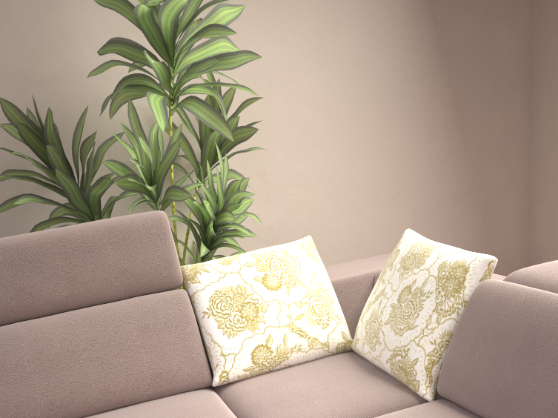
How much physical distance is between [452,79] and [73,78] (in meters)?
1.85

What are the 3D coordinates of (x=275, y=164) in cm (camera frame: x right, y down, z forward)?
(-2, -20, 338)

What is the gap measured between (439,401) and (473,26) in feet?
7.87

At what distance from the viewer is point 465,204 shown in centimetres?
377

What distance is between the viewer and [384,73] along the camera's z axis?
3548 mm

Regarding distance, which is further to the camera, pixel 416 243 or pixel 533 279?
pixel 416 243

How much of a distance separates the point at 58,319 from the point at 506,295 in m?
1.35

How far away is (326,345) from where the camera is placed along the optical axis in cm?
225

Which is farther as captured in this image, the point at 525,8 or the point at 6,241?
the point at 525,8

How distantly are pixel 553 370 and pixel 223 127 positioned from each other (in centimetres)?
144

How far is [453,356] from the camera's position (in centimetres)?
179

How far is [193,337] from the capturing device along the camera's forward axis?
2.19m

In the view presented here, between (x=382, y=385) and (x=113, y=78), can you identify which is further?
(x=113, y=78)

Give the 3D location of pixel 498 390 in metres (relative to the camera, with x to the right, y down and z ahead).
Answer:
(0.54, 0.43, 1.60)

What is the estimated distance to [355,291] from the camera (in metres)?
2.53

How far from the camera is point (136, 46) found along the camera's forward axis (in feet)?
8.12

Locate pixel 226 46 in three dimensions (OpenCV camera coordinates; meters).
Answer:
(-0.20, -0.58, 2.76)

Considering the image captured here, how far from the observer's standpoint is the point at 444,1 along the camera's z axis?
3632 millimetres

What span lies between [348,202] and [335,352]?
1358 millimetres

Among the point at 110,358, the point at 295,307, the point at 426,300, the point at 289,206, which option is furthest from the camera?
the point at 289,206

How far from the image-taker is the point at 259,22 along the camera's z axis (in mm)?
3319

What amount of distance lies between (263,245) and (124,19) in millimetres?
1129

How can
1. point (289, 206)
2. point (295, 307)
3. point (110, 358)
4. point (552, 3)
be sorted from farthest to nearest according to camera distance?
point (552, 3) > point (289, 206) > point (295, 307) > point (110, 358)
